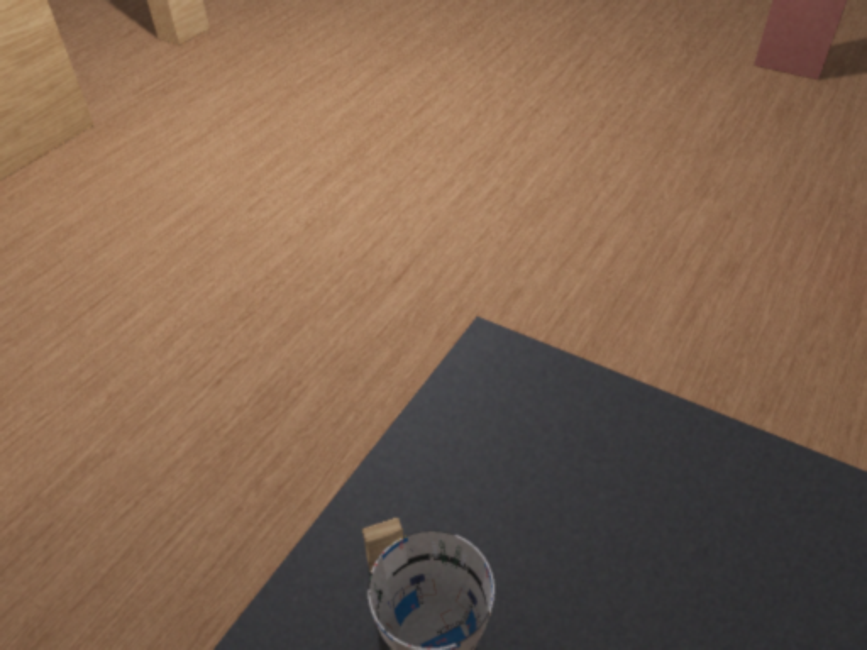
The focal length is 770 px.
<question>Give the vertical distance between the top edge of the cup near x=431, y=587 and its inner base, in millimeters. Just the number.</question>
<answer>99</answer>
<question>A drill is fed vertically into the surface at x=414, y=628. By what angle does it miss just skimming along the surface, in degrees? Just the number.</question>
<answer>90</answer>
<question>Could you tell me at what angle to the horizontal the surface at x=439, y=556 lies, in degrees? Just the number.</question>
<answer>82</answer>
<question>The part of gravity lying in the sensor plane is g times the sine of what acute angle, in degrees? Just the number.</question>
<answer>45</answer>
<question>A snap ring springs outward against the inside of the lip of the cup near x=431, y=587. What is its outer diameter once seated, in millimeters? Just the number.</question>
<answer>97</answer>
